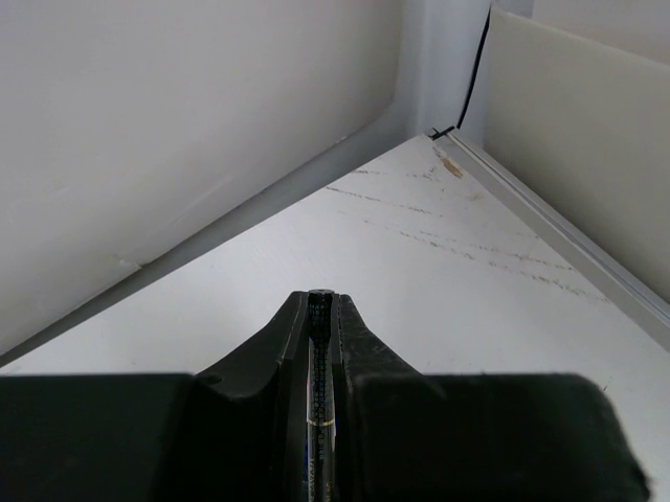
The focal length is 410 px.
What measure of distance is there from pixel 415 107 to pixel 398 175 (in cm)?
19.5

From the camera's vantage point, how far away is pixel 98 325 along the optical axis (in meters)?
0.362

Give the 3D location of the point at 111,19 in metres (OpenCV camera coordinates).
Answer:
(-0.151, -0.158, 0.269)

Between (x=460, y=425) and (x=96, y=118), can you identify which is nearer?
(x=460, y=425)

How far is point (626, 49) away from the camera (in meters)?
0.299

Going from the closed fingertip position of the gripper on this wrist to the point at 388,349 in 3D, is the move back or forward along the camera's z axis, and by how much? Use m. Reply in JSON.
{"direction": "back", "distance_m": 0.058}

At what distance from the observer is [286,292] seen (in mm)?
367

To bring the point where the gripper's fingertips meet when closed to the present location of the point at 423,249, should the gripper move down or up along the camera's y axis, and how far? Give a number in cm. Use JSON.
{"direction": "up", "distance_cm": 2.3}

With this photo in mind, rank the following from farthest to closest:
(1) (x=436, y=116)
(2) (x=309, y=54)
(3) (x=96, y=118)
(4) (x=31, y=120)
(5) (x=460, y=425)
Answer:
(1) (x=436, y=116) → (2) (x=309, y=54) → (3) (x=96, y=118) → (4) (x=31, y=120) → (5) (x=460, y=425)

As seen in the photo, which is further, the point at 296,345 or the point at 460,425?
the point at 296,345

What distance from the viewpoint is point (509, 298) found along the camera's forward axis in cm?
35.0

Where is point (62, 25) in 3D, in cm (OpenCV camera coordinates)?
(-17.3, -14.5, 25.5)

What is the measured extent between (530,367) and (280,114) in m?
0.333

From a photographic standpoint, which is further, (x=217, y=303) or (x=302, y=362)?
(x=217, y=303)

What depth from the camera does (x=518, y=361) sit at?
12.73 inches

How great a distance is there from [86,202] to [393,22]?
13.96 inches

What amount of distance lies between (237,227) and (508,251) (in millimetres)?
300

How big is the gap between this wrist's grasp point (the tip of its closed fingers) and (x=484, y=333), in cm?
23.1

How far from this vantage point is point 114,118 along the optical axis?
31.6cm

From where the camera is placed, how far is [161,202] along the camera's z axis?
402 millimetres

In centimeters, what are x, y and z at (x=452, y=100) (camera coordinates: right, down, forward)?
(17.2, -23.4, 61.0)

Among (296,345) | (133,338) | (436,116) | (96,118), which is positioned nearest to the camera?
(296,345)

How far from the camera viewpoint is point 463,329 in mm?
339

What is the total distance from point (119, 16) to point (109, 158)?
0.362 feet

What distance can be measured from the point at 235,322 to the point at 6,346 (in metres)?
0.242

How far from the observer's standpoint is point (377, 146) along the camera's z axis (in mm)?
574

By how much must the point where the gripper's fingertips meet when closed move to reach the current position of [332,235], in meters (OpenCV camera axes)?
(0.001, -0.036, 0.244)
